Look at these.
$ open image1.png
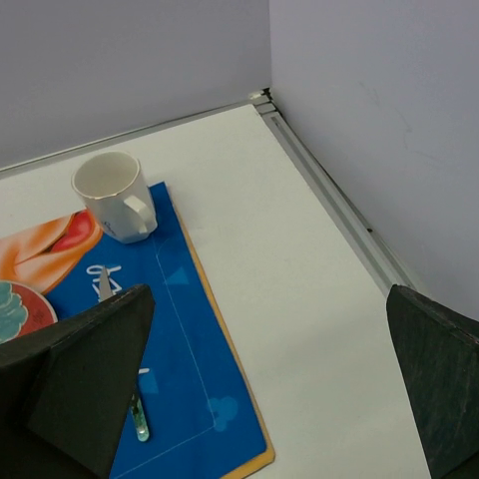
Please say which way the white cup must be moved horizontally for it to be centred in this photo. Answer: Right
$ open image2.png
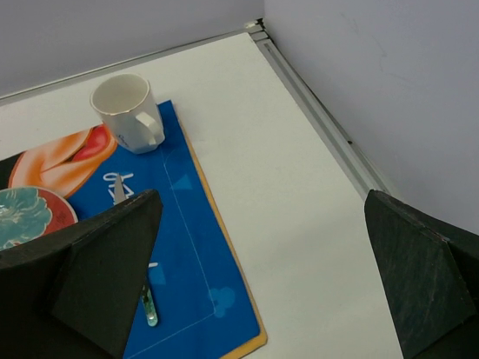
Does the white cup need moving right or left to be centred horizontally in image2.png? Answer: Right
